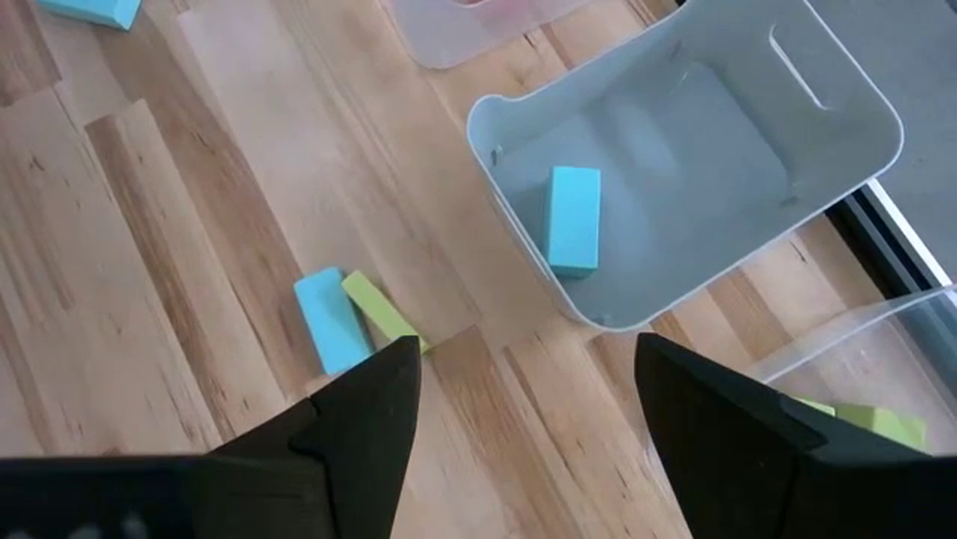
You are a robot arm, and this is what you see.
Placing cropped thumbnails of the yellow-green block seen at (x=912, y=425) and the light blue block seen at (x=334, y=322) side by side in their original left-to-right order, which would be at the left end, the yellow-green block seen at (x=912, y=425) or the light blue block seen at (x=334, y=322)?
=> the light blue block
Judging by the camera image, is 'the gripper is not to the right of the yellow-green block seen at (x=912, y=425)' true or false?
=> true
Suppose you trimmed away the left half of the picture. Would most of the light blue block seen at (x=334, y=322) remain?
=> no
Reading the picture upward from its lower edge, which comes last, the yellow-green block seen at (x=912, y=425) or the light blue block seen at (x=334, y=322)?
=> the light blue block
